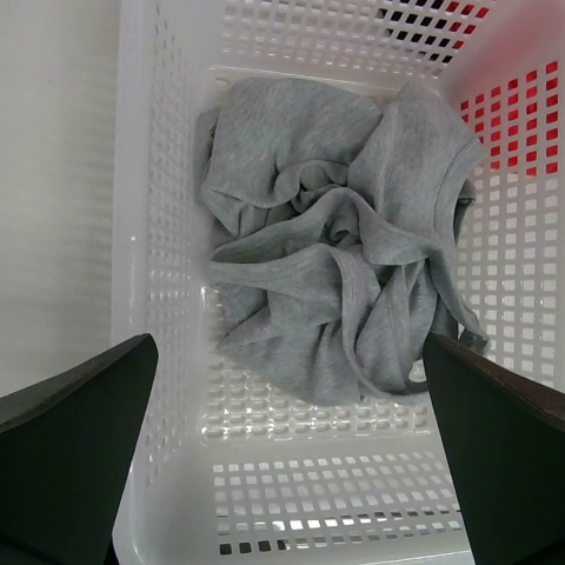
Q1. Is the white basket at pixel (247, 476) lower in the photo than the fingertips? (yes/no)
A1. Yes.

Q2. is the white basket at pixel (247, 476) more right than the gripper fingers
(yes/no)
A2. No.

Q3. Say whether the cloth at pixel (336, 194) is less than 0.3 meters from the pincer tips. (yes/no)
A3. Yes.

